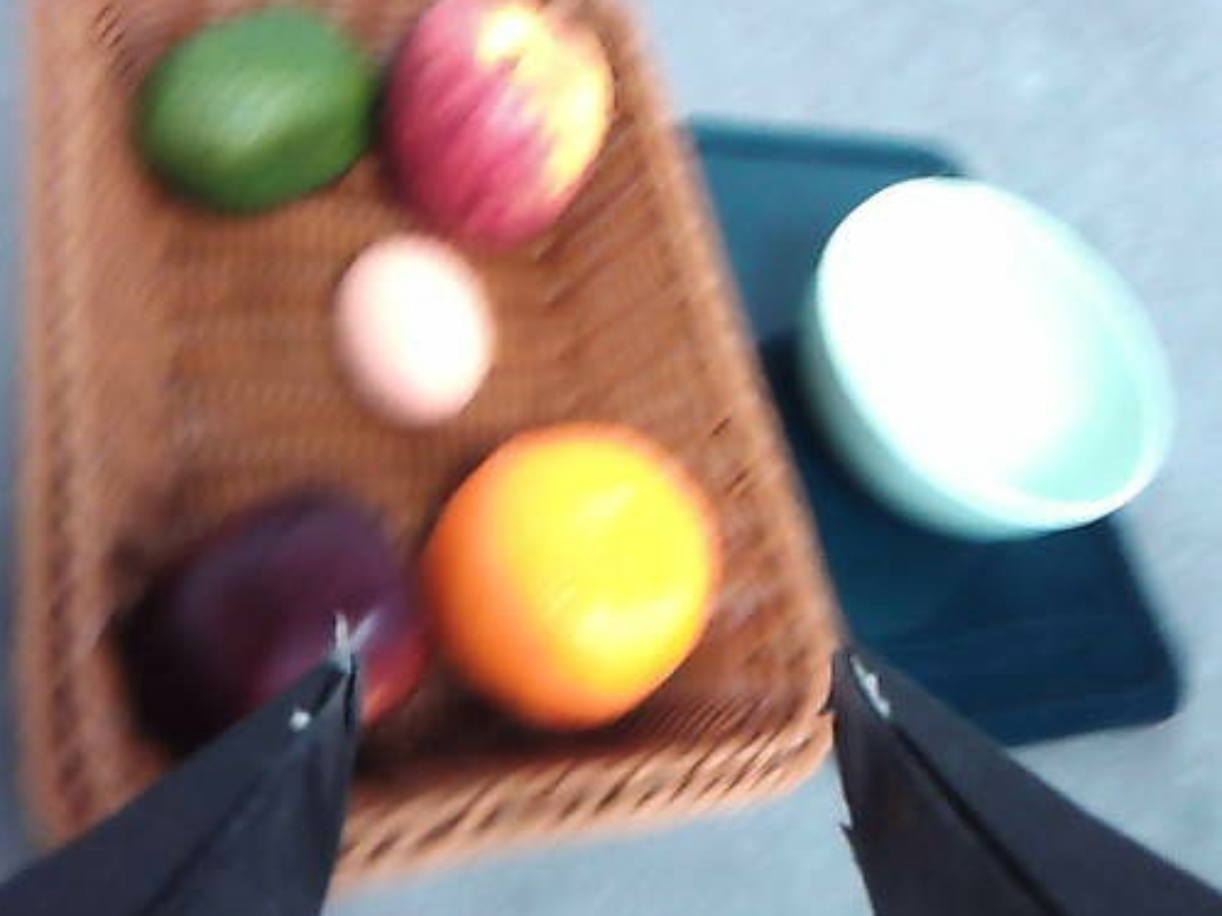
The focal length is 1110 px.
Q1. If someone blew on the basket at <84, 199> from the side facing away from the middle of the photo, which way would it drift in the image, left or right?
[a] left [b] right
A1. b

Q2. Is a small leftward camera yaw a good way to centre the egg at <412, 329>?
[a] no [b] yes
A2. b

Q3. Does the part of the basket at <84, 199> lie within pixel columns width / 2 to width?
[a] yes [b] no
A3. b

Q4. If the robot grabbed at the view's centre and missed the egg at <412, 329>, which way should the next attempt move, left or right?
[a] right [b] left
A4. b

